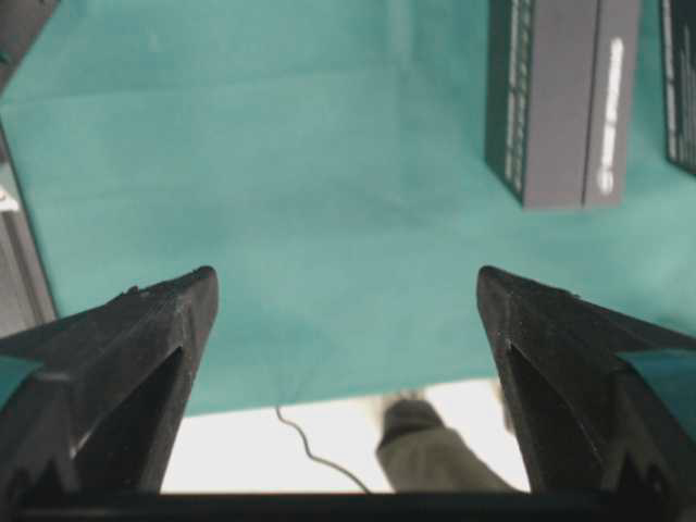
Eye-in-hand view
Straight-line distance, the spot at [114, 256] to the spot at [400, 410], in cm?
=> 100.4 centimetres
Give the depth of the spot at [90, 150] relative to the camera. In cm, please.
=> 42.1 centimetres
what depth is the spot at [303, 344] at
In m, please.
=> 0.484 metres
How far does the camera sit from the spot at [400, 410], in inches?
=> 53.8 inches
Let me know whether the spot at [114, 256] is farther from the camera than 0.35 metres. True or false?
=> true
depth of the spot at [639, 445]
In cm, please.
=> 9.0 centimetres
